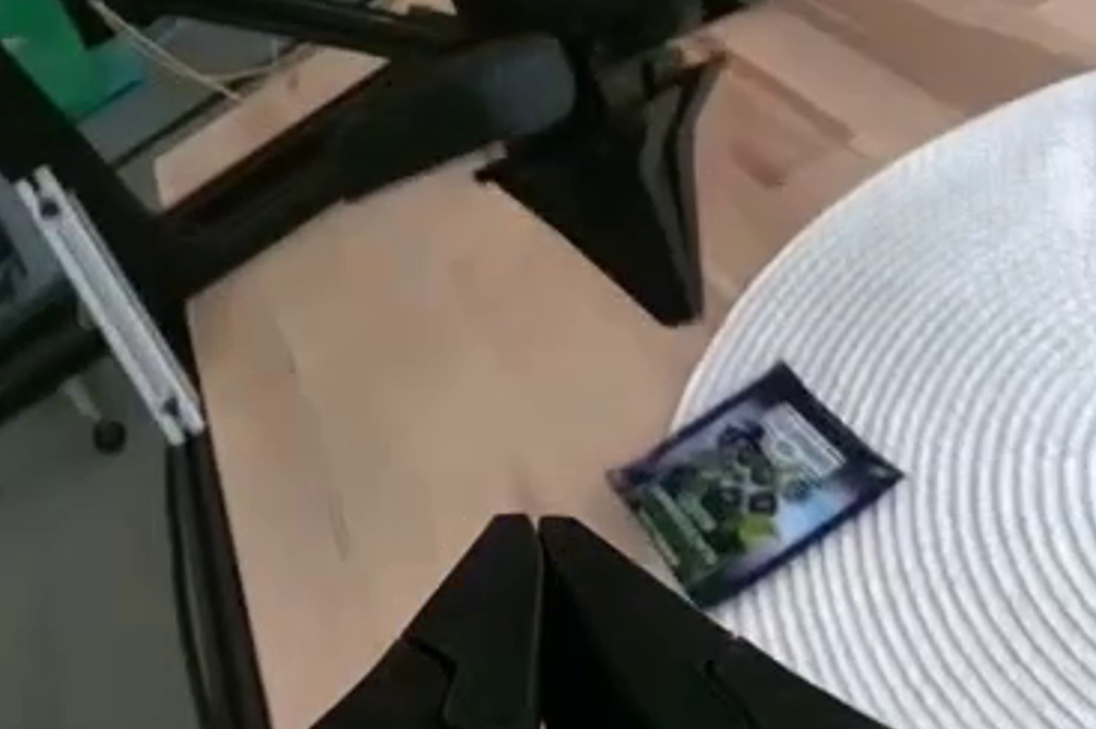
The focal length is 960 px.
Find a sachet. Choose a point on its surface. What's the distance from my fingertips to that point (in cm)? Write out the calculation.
Where the fingertips would meet: pixel (546, 554), depth ≈ 10.9 cm
Sachet: pixel (754, 479), depth ≈ 31.9 cm
Forward = object depth - fingertip depth = 31.9 - 10.9 = 21.0 cm
Right of the fingertips ≈ 8.9 cm
Down from the fingertips ≈ 1.1 cm
Total distance = √(forward² + right² + down²) = √(21.0² + 8.9² + 1.1²) = 22.8 cm
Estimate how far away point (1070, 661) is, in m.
0.247
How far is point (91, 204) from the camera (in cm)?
50.6
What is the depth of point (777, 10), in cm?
47.6
